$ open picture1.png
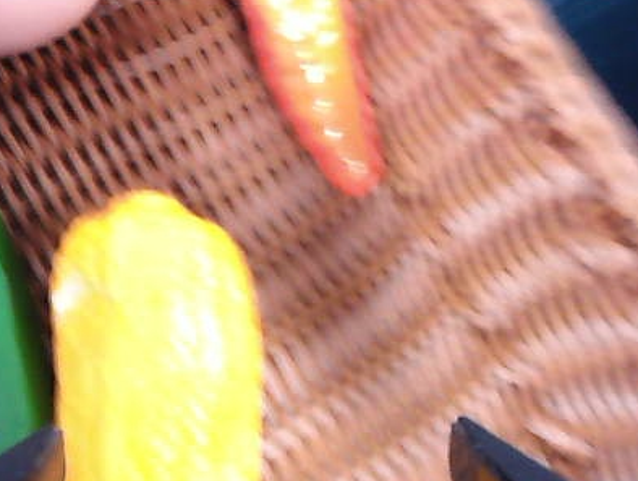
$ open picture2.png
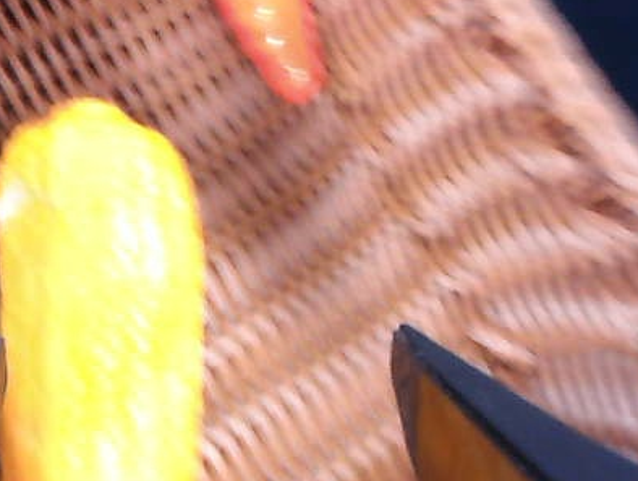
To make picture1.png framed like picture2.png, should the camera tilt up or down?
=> down
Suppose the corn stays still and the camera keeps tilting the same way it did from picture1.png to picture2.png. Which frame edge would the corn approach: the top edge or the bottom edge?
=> the top edge
